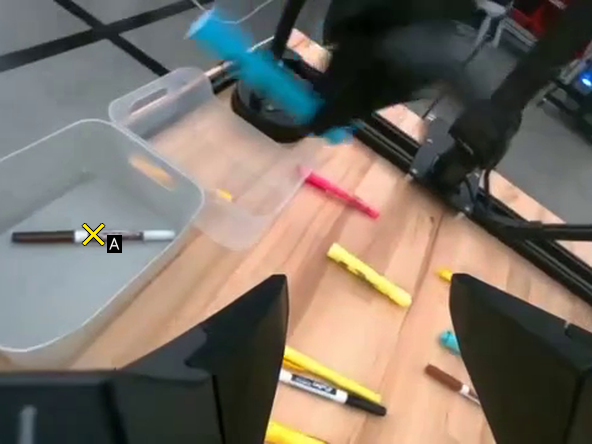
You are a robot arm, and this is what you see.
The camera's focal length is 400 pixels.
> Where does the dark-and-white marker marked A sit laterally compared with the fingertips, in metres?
left 0.246
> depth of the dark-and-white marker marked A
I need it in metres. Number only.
0.383
